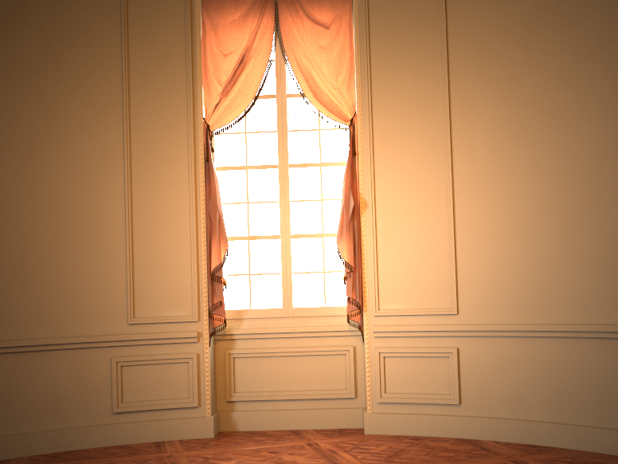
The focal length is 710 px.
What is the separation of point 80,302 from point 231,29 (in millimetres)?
2630

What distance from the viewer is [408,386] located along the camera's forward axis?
5662mm

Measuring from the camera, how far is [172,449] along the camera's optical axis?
5.42 metres

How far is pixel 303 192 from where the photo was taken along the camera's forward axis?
623 centimetres

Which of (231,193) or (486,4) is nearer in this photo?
(486,4)

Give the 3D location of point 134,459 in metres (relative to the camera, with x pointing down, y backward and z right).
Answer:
(1.66, -5.11, -1.28)

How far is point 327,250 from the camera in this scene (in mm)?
6168

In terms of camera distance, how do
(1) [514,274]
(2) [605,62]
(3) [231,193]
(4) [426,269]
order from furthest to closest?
1. (3) [231,193]
2. (4) [426,269]
3. (1) [514,274]
4. (2) [605,62]

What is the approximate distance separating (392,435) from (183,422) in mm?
1719

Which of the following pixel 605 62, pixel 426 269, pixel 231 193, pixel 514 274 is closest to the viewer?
pixel 605 62

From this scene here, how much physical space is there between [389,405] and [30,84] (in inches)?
151

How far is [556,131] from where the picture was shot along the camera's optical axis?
5.16 m

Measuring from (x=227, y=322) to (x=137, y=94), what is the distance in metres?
2.07

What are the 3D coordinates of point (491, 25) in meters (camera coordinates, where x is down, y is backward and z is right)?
(-1.59, -5.54, 1.42)

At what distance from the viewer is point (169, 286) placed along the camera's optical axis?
19.4 ft

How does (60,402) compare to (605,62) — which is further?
(60,402)

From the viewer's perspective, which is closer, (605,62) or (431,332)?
(605,62)

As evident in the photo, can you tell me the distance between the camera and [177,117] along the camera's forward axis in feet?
19.9

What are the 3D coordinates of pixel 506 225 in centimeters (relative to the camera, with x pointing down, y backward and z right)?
(-5, -537, 151)

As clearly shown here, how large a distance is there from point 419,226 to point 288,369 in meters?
1.69

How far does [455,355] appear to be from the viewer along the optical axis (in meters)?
5.49

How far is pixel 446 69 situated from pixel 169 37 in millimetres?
2342

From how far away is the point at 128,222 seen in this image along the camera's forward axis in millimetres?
5854
